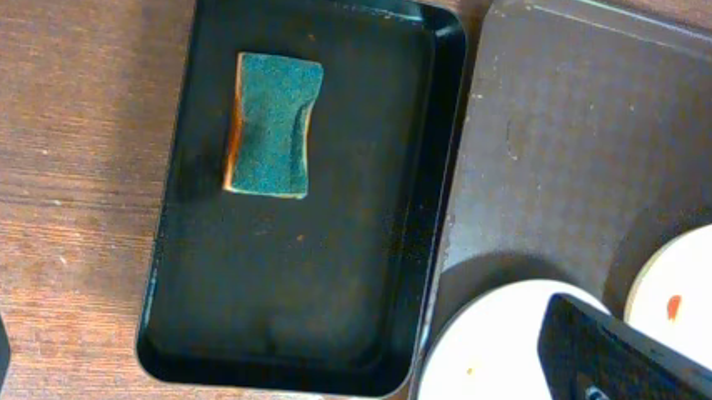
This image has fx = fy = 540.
Moving the white plate at (484, 392) over to the sponge requires a horizontal shift in the frame to the left.
The gripper lines up with the small black tray at (292, 277) by moving to the right.
The vertical direction in the image that takes the gripper toward the white plate at (484, 392) is down.
Vertical direction in the photo, the sponge to the white plate at (484, 392): down.
